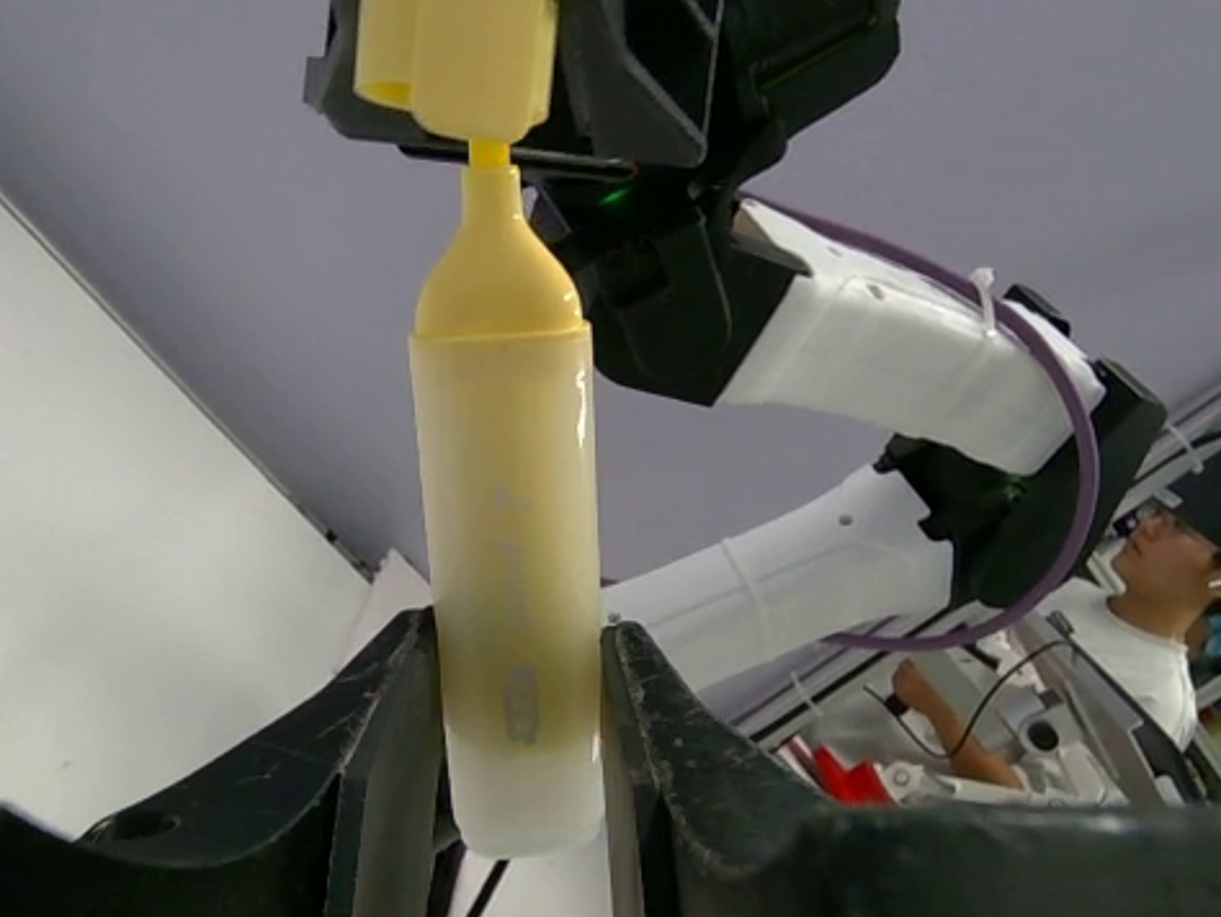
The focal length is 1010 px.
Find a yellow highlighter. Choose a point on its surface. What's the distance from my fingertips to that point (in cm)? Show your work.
Where the fingertips would meet: pixel (521, 634), depth ≈ 14.9 cm
Yellow highlighter: pixel (459, 19), depth ≈ 11.4 cm
Ahead = object depth - fingertip depth = 11.4 - 14.9 = -3.5 cm
Right of the fingertips ≈ -0.6 cm
Down from the fingertips ≈ -7.4 cm
Straight-line distance = √(ahead² + right² + down²) = √((-3.5)² + (-0.6)² + (-7.4)²) = 8.2 cm
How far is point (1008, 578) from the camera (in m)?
0.458
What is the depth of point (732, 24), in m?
0.270
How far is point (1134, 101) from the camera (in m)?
0.664
